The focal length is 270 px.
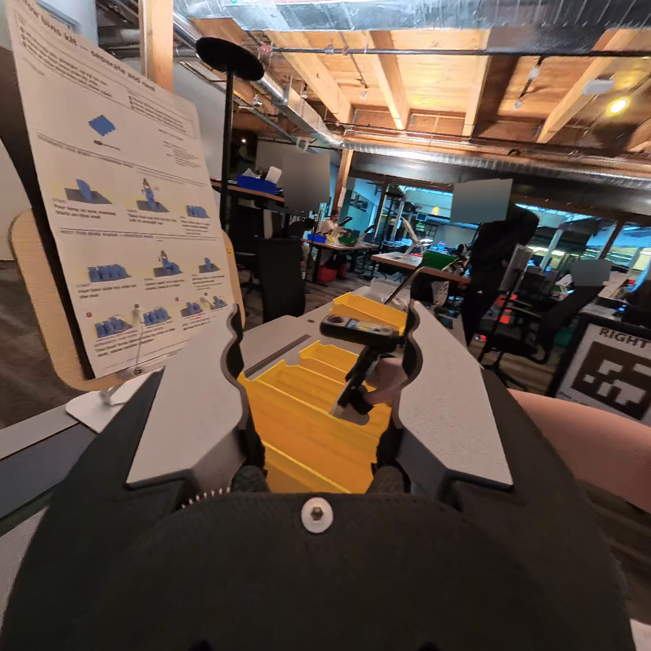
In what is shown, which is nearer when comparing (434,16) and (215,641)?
(215,641)

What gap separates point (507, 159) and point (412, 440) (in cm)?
662.9

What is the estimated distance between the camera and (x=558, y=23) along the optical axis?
180.9 cm

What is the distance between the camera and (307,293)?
4241 millimetres

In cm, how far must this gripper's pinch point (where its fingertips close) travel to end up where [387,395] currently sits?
28.4

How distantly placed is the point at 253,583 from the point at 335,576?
0.013 metres

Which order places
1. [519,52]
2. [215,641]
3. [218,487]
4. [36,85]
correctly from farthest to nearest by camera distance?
[519,52] > [36,85] > [218,487] > [215,641]

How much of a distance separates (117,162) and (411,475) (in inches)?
20.64

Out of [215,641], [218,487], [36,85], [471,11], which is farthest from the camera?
[471,11]

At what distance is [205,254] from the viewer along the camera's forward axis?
20.61 inches

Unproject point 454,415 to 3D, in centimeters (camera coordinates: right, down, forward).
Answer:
(3.4, 2.4, 7.3)

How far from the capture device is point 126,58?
10.766 feet

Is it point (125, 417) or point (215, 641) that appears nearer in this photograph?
point (215, 641)

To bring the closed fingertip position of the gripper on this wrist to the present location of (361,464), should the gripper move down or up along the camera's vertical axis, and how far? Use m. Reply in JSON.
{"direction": "down", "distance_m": 0.216}

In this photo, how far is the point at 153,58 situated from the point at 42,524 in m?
3.469

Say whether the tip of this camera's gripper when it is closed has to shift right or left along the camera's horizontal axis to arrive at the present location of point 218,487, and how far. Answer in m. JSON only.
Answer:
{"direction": "left", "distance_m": 0.026}

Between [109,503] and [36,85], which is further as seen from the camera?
[36,85]

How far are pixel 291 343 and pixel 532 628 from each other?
0.883 meters

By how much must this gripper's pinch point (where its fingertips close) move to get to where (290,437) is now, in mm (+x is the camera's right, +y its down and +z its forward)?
(-56, 195, 288)

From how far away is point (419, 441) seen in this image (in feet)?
0.218

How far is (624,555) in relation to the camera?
4.203 feet

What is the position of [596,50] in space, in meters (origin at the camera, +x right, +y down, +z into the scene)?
(2.272, -2.307, 2.292)

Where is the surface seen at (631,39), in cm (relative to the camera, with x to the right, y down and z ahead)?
(257.4, -240.8, 230.0)

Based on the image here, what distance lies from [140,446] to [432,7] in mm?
2997

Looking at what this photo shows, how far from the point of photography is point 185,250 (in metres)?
0.484

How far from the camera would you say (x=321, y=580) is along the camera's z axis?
4.3 centimetres

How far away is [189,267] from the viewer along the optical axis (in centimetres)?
49.0
